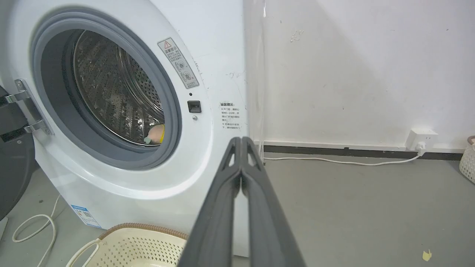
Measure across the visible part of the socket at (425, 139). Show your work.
True size ≈ 12.5 cm
Edges: (406, 139), (436, 139)
Size in pixels = 436 − 406 = 30 px
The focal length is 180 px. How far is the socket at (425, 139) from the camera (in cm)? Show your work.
Depth = focal length × true size / size in pixels = 180 × 12.5 / 30 = 75.0 cm
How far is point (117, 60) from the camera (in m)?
0.557
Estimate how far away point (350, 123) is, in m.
0.797
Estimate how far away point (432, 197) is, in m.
0.641
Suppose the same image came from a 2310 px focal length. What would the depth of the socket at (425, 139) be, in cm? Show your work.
Depth = focal length × true size / size in pixels = 2310 × 12.5 / 30 = 962.5 cm
